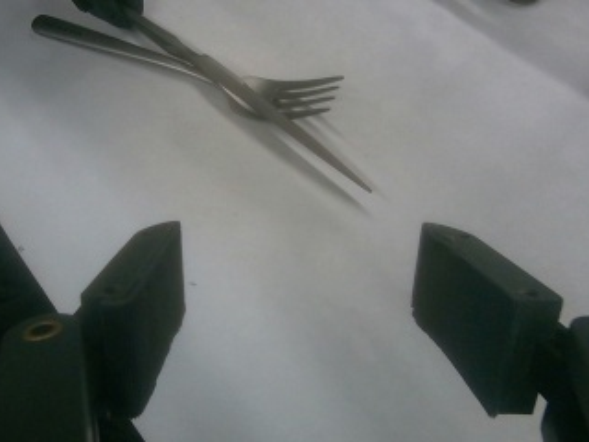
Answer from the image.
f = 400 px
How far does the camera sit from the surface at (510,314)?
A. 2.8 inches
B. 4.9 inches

A. 2.8 inches

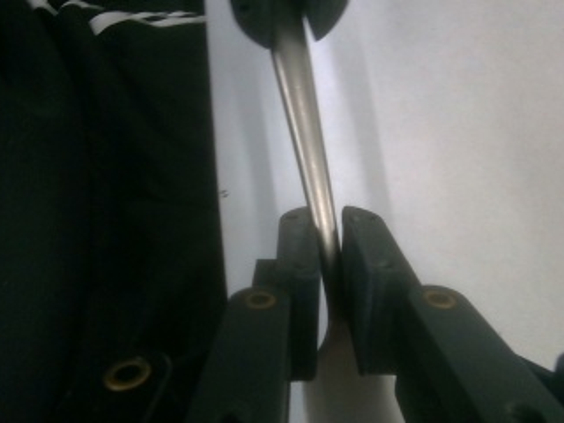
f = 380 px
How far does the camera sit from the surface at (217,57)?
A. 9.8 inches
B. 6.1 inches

B. 6.1 inches

